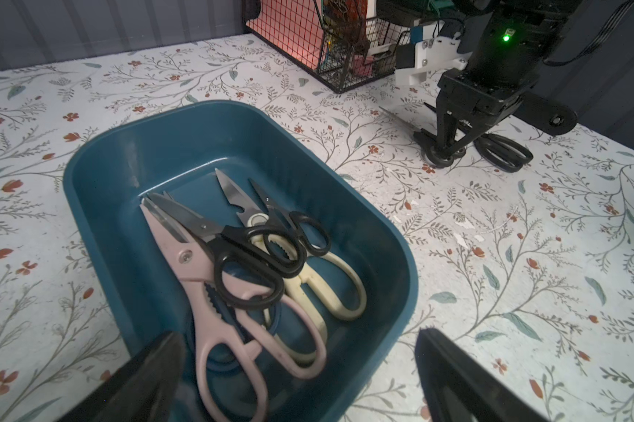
**Question:** Operator question: is the pink-handled shears at (189, 263) on the right of the gripper? Yes or no?
**Answer:** no

**Question:** If the hand keeps moving straight where it points, how far until the fingertips are level with the pink-handled shears at (189, 263)? (in cm)
**Answer:** 8.8 cm

